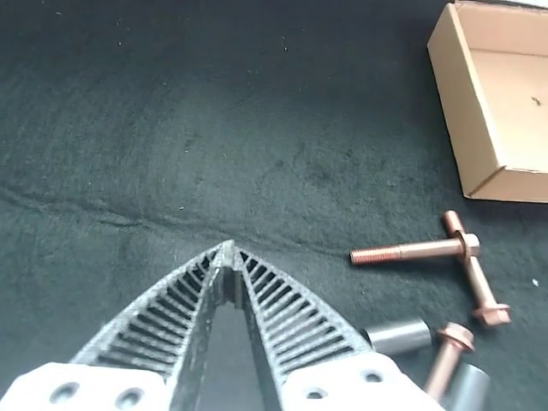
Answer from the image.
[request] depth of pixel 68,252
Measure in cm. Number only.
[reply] 22.2
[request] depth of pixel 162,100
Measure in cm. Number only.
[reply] 27.8
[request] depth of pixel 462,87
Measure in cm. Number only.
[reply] 27.7
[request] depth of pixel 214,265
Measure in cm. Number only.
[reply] 11.8
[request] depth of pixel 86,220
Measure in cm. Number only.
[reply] 23.2
